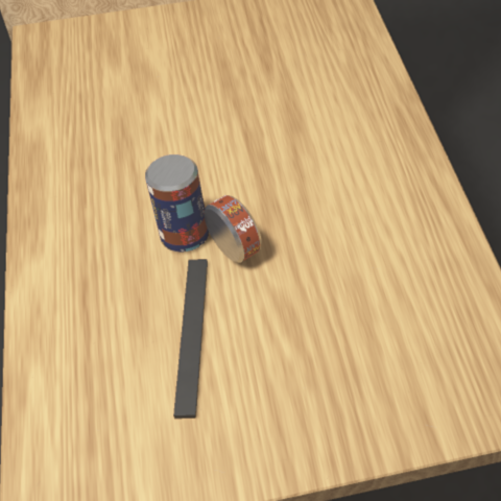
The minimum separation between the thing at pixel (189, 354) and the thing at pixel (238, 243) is 2.3 cm.
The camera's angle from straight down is 42 deg.
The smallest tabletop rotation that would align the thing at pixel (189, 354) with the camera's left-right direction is 89 deg.
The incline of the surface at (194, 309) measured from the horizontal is 0 deg.
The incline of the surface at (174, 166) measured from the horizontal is 0 deg.
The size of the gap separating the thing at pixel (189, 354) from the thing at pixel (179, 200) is 1.7 cm.
